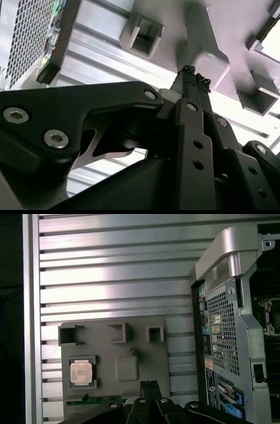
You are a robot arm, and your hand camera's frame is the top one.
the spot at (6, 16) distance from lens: 7.2 inches
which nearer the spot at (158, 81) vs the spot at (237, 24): the spot at (237, 24)
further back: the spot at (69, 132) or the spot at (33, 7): the spot at (33, 7)
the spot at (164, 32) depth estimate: 13.3 inches
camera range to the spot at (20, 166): 2.9 inches
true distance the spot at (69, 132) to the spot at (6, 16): 5.4 inches
